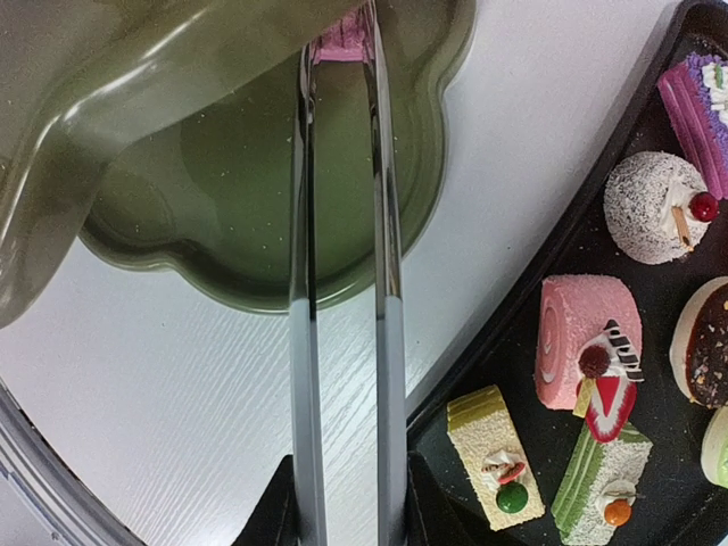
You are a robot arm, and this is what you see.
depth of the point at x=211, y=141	7.8 inches
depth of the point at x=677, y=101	5.5 inches
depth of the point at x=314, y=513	2.7 inches
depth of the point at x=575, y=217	5.7 inches
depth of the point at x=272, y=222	7.6 inches
